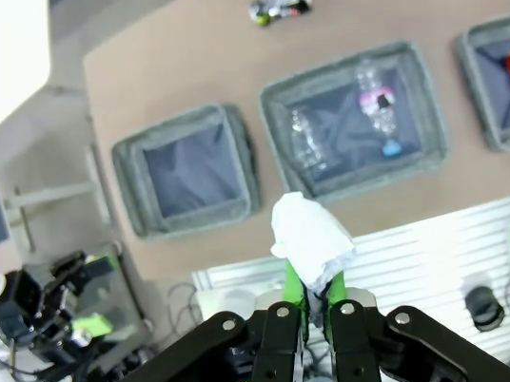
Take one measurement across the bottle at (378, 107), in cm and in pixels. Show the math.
True size ≈ 5.1 cm
Opposite edges: (362, 110), (391, 105)
Apparent size = √((391 − 362)² + (110 − 105)²) = 29 px
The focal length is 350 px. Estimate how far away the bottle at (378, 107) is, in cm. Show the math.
Depth = focal length × true size ÷ apparent size = 350 × 5.1 ÷ 29 = 61.6 cm
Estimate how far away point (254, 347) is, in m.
0.10
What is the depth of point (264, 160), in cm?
68.0
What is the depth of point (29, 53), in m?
0.98
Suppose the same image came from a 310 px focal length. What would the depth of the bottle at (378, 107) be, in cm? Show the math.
Depth = focal length × true size ÷ apparent size = 310 × 5.1 ÷ 29 = 54.5 cm
